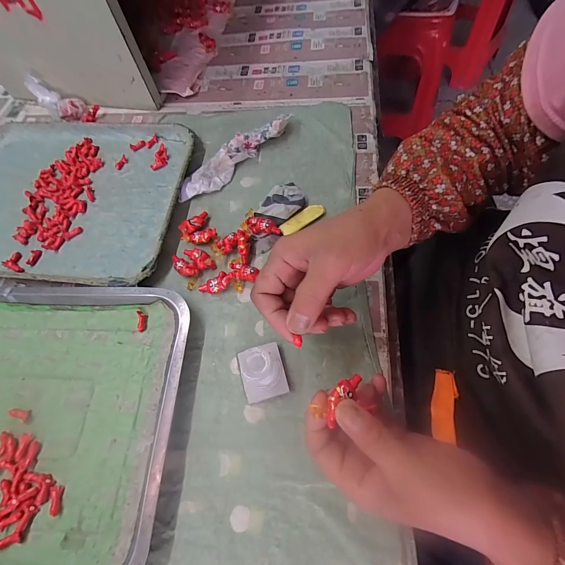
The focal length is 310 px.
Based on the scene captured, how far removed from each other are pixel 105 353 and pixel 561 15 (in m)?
0.501

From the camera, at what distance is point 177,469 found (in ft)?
0.912

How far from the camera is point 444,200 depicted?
28.4 centimetres

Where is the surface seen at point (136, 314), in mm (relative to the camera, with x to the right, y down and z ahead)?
(-161, 35, 340)

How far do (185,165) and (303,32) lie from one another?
357mm

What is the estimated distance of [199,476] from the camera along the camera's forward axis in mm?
274

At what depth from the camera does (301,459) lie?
0.273 meters

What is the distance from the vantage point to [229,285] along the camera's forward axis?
0.351 meters

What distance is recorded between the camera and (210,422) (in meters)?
0.292

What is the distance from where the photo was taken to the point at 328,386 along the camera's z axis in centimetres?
29.9

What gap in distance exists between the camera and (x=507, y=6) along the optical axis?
1182mm

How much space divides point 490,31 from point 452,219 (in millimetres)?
1496

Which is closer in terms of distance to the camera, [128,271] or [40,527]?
[40,527]

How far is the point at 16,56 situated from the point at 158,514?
0.644 meters

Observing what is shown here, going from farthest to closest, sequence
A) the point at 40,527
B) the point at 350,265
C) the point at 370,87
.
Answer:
the point at 370,87, the point at 40,527, the point at 350,265

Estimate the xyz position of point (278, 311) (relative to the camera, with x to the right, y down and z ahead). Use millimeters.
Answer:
(-3, 24, 258)

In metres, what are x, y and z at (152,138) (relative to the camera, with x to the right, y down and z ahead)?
(-0.188, -0.209, 0.449)

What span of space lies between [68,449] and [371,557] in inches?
11.03

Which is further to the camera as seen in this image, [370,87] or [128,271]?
[370,87]

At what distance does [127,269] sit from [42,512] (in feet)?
0.782

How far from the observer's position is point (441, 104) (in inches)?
57.81

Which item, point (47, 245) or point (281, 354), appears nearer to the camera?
point (281, 354)

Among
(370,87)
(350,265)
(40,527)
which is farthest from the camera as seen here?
(370,87)
